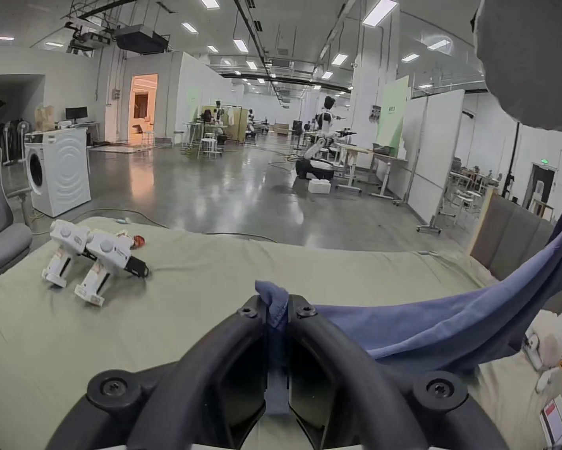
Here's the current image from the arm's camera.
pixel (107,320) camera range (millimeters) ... 422
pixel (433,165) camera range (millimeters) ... 2440
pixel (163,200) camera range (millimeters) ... 2320
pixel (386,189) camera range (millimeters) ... 3980
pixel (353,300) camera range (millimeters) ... 646
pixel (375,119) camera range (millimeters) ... 4945
